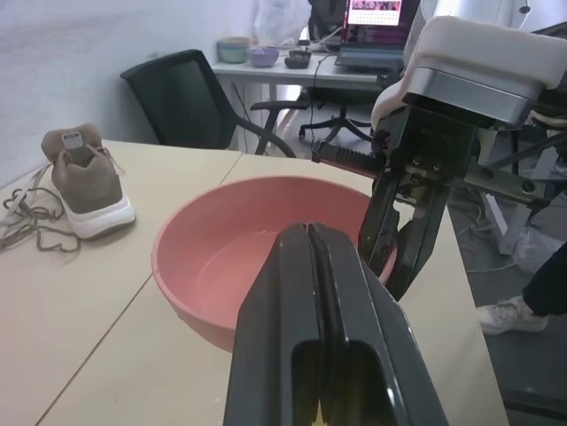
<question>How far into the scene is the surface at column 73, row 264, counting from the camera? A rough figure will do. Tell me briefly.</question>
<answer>I'd estimate 43 centimetres.</answer>
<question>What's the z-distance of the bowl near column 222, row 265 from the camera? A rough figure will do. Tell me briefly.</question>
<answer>About 24 centimetres.</answer>
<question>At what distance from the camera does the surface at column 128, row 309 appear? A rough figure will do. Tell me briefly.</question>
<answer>I'd estimate 38 centimetres.</answer>
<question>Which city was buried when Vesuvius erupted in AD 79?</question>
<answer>Pompeii was buried by the eruption, along with nearby towns such as Herculaneum.</answer>
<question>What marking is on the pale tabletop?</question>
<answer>Thin dark seam lines run across it.</answer>
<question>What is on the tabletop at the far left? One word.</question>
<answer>Shoe</answer>
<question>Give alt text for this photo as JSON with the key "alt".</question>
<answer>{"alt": "A robot gripper in front of a pink bowl on a pale table, with a brown shoe to the left and an office chair behind."}</answer>
